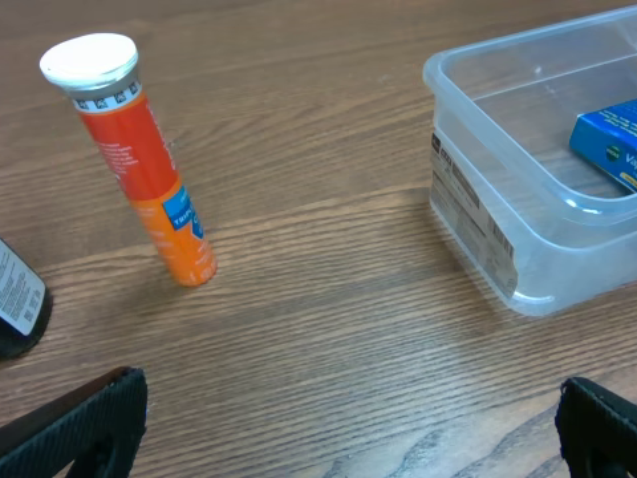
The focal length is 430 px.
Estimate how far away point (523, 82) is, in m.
0.274
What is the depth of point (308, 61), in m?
0.433
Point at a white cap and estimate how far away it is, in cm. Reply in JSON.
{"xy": [85, 64], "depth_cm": 15.7}
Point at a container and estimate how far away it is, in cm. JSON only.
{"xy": [559, 238], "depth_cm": 19.1}
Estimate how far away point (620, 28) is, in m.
0.270
